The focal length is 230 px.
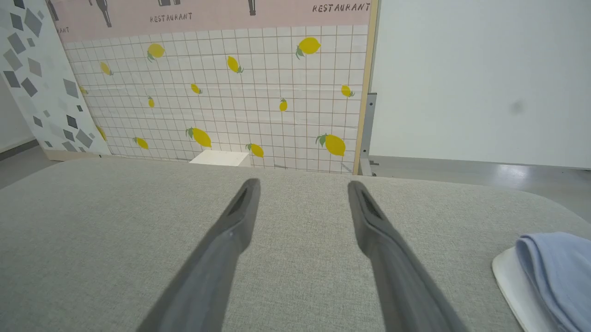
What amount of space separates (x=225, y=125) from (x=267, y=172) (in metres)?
0.622

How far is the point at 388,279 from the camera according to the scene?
0.220 feet

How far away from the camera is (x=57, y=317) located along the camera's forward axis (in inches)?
7.81

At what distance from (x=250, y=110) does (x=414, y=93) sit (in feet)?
2.208

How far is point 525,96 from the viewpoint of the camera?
846 mm

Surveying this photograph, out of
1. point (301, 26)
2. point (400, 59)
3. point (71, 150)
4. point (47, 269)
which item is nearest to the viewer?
point (47, 269)

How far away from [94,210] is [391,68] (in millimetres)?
1000

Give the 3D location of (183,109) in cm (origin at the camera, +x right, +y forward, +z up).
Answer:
(-48.7, 98.0, 24.3)

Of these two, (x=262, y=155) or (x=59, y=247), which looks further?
(x=262, y=155)

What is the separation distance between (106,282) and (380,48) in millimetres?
1011

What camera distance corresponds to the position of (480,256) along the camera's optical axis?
0.253 metres

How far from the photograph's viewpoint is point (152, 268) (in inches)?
9.69

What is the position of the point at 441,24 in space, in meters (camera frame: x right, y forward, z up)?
(0.525, 0.799, 0.508)

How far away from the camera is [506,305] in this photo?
205 millimetres

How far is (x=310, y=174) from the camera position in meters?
0.433

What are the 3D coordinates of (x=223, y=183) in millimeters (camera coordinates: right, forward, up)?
(-128, 402, -32)

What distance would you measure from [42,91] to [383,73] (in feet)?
5.442

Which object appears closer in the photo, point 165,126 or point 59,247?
point 59,247

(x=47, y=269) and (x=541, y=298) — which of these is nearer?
(x=541, y=298)

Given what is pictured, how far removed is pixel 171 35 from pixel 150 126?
44.0cm

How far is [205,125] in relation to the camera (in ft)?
3.278

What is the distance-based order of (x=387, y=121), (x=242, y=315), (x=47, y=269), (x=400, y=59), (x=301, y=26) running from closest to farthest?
(x=242, y=315) → (x=47, y=269) → (x=301, y=26) → (x=400, y=59) → (x=387, y=121)

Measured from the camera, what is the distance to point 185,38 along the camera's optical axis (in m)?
0.828
